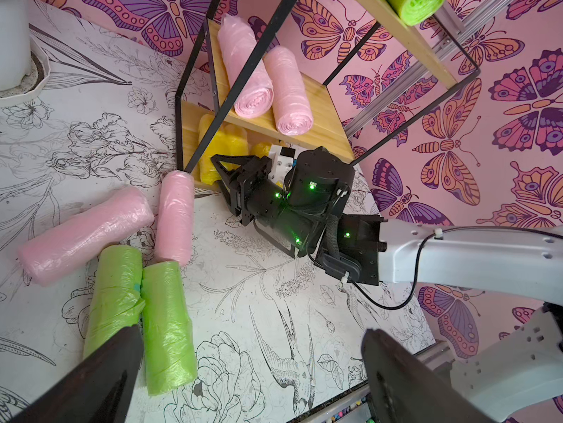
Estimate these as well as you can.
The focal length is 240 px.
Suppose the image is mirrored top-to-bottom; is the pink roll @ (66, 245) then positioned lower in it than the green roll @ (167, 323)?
yes
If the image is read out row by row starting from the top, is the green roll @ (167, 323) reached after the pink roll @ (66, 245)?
yes
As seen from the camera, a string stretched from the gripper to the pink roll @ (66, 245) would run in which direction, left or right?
left
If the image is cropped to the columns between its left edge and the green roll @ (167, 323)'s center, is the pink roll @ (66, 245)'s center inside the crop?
yes
